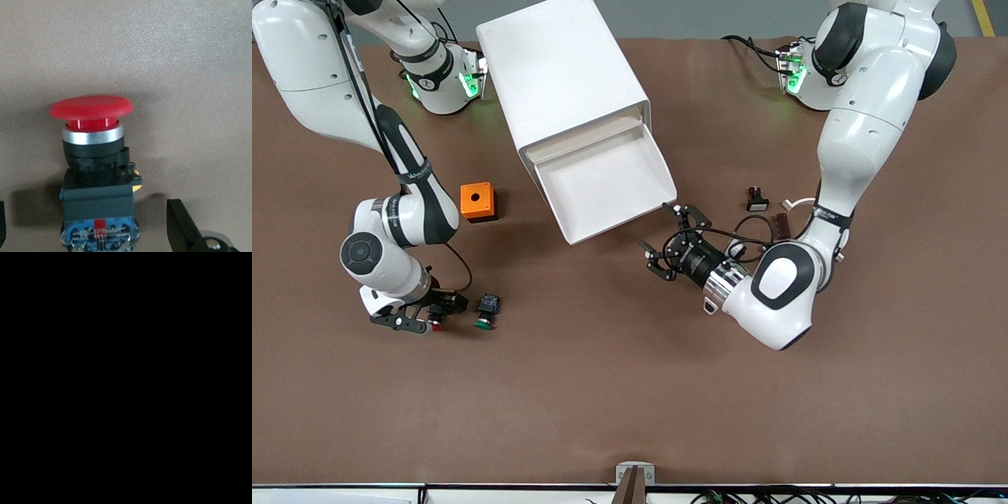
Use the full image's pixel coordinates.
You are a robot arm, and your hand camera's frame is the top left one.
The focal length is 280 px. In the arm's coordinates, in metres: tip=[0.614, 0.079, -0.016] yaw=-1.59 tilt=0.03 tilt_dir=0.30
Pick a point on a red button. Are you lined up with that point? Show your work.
Red button: at (92, 168)
Going straight down, the gripper lands at: (86, 205)
Gap right in the image ≈ 0.005 m
Gap up in the image ≈ 0.034 m
Image right, in the arm's axes = (cos(yaw), sin(yaw)) = (cos(-1.59), sin(-1.59)) = (-0.019, -1.000)
Image up, in the arm's axes = (-sin(yaw), cos(yaw)) = (1.000, -0.019)
Move = gap right * image right + gap up * image up = 0.005 * (-0.019, -1.000) + 0.034 * (1.000, -0.019) = (0.034, -0.006) m
Target = tip + move = (0.614, 0.079) + (0.034, -0.006) = (0.648, 0.073) m
Distance to move = sqrt(0.034^2 + (-0.006)^2) = 0.035 m
Lined up (within 0.02 m)? 0.035 >= 0.02, so no
